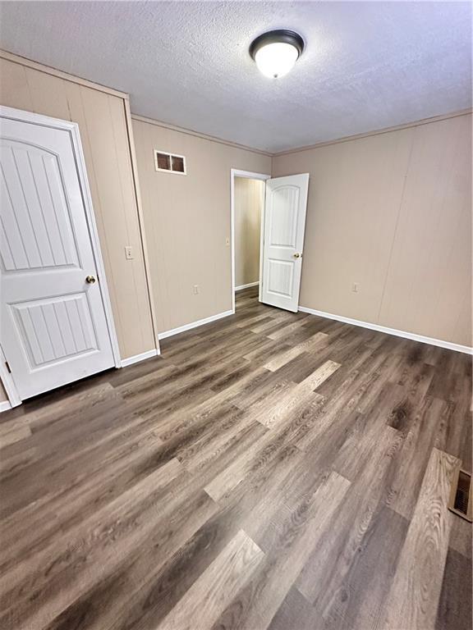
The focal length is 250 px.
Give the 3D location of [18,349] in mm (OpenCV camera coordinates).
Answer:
(-1736, 271, 2006)

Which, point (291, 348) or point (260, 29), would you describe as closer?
point (260, 29)

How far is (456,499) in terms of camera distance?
4.52ft

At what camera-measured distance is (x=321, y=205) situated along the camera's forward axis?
3666 mm

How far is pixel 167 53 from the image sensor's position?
5.38 ft

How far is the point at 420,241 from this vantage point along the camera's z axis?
295 cm

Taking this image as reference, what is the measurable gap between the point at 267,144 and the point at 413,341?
328 cm

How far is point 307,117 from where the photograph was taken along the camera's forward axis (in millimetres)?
2631

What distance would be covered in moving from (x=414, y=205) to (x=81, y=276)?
3.61 metres

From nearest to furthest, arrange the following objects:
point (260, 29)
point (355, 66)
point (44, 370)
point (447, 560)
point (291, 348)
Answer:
point (447, 560) < point (260, 29) < point (355, 66) < point (44, 370) < point (291, 348)

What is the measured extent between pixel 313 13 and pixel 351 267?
2707mm

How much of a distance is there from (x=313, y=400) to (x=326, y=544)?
1.02 meters

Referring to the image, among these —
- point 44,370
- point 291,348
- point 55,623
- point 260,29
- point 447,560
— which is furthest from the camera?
point 291,348

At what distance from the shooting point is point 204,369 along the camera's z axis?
2.61 m

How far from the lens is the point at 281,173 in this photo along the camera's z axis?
4004 mm

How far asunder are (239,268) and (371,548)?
4744 mm

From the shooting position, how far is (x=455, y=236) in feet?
8.96

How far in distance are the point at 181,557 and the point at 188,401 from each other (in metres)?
1.07

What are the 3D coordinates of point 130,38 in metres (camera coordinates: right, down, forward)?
(-0.64, -1.65, 1.51)

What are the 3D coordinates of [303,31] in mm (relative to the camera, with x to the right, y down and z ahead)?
(391, -1656, 1471)

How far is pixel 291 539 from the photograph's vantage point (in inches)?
47.8

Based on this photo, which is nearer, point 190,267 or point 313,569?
point 313,569

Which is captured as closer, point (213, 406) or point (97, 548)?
point (97, 548)
